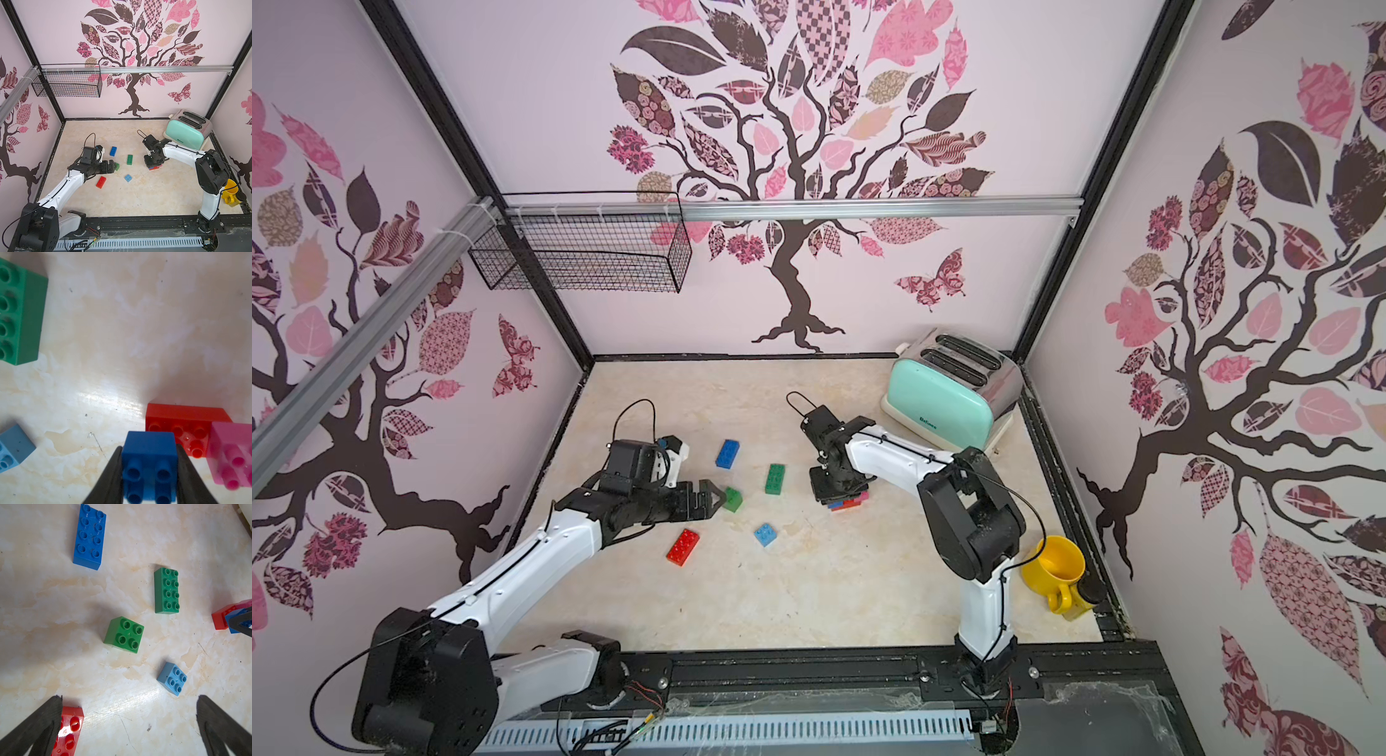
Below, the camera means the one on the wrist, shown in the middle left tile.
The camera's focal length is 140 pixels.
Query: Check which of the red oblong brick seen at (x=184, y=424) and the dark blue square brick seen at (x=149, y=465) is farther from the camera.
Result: the red oblong brick
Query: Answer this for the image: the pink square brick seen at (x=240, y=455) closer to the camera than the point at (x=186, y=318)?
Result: yes
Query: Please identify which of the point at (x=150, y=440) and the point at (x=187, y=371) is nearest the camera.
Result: the point at (x=150, y=440)
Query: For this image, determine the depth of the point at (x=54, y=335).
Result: 12.9 cm
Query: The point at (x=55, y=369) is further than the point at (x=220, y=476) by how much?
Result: 5.8 cm
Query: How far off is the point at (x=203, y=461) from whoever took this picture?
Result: 12.7 cm
